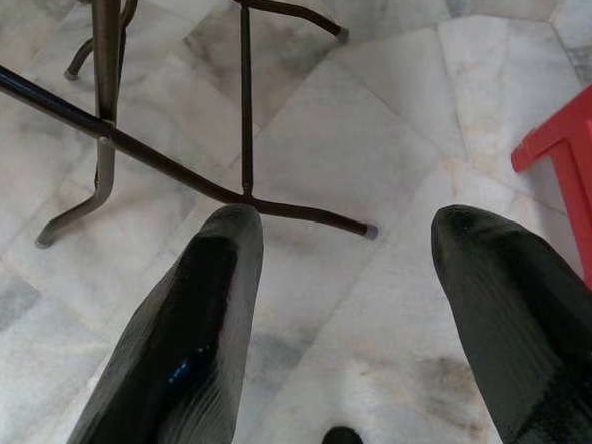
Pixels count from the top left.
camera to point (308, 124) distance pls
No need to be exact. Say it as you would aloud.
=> Eight hundred forty-six millimetres
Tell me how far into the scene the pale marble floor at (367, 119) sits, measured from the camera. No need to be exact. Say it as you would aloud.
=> Eight hundred forty millimetres
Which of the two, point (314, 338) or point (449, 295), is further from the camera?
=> Point (314, 338)
